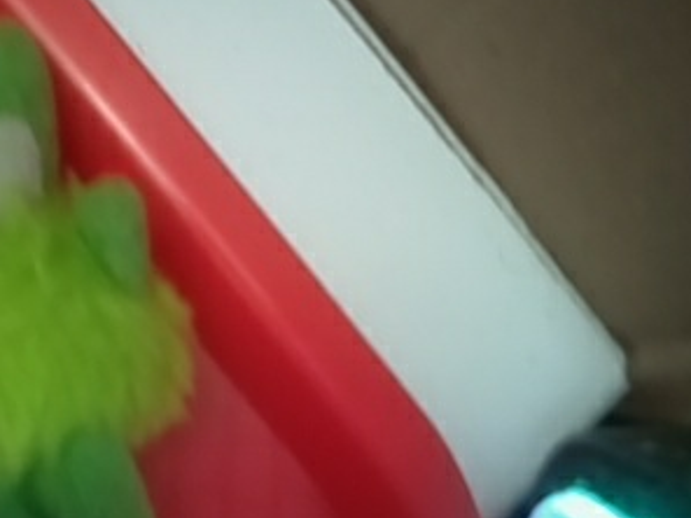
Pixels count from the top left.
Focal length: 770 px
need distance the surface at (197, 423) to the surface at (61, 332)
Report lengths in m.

around 0.040 meters

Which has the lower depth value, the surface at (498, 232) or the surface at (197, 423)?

the surface at (197, 423)

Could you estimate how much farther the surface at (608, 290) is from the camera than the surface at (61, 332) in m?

around 0.061 meters

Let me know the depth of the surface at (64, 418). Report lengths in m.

around 0.083 meters

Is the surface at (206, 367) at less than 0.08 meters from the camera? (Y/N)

N

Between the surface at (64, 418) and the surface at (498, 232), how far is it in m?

around 0.091 meters

